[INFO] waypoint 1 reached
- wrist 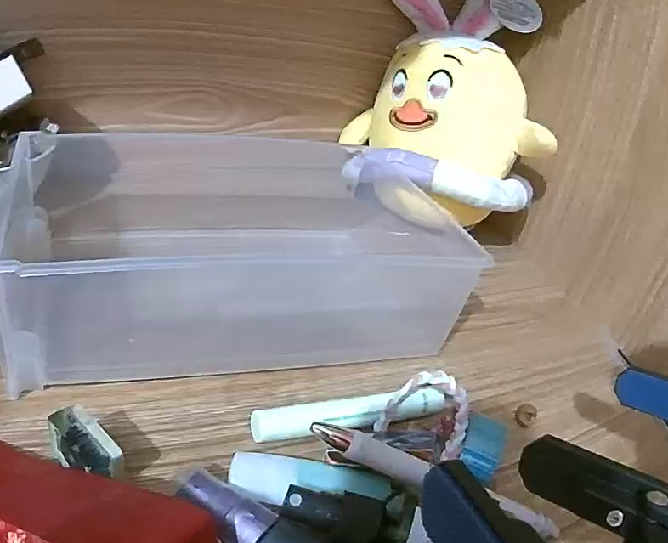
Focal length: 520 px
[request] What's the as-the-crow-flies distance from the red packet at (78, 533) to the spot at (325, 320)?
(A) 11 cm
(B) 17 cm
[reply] (B)
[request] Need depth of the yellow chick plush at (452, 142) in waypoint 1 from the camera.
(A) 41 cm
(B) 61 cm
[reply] (A)
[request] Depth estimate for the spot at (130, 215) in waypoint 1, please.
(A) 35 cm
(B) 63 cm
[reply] (A)
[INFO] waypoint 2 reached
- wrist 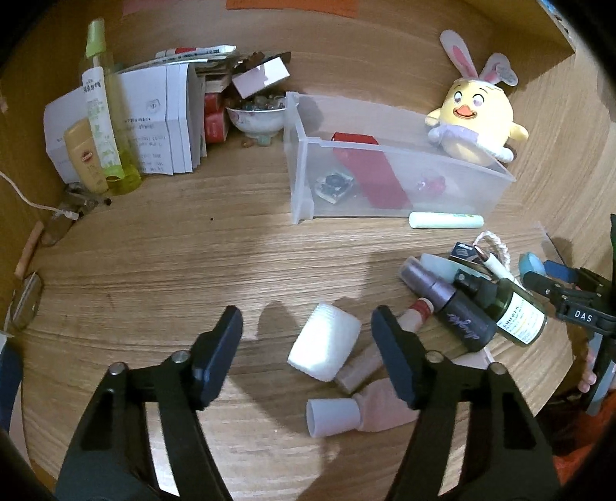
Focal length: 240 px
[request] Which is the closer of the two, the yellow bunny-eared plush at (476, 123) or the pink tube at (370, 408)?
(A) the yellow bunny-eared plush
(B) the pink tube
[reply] (B)
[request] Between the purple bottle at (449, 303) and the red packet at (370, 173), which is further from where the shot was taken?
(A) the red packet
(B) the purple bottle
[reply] (A)
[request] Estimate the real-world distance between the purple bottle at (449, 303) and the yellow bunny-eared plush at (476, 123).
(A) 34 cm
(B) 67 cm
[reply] (A)
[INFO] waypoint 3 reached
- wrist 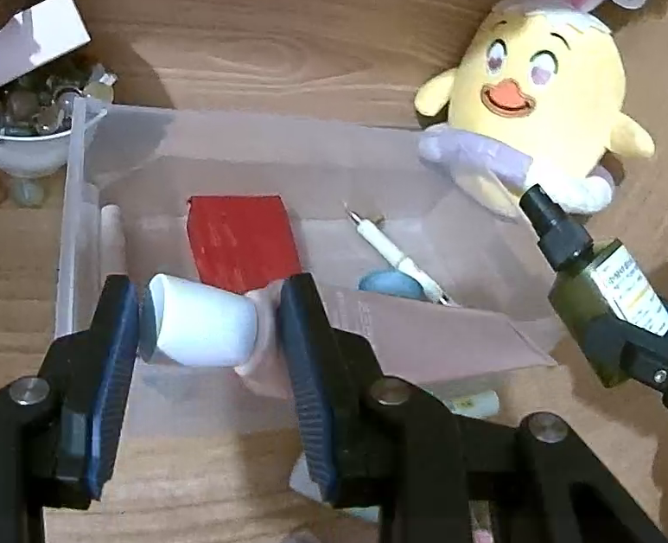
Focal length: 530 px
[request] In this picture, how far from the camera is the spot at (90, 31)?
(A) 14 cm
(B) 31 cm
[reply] (B)
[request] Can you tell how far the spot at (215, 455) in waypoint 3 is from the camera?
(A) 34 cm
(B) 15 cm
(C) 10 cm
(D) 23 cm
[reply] (D)
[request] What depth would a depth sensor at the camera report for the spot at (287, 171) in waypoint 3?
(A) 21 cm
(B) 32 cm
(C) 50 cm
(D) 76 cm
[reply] (B)
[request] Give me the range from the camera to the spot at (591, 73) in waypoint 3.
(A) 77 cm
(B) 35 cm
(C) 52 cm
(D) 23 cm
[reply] (B)
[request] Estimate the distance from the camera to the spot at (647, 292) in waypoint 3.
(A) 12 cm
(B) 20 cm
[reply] (B)
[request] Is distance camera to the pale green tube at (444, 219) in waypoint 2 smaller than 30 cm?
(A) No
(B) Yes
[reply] (B)
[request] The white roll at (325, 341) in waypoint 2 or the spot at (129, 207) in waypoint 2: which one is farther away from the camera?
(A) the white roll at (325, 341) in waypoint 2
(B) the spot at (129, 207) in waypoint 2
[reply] (B)
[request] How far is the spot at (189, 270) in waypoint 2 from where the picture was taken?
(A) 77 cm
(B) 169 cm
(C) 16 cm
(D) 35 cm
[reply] (C)
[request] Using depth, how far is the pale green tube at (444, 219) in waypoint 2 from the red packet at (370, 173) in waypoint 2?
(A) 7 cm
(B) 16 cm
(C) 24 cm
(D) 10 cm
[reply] (D)
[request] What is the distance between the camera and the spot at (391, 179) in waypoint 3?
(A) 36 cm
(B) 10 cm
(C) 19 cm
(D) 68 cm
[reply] (A)
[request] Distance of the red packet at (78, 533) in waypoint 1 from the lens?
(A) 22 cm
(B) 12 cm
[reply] (B)
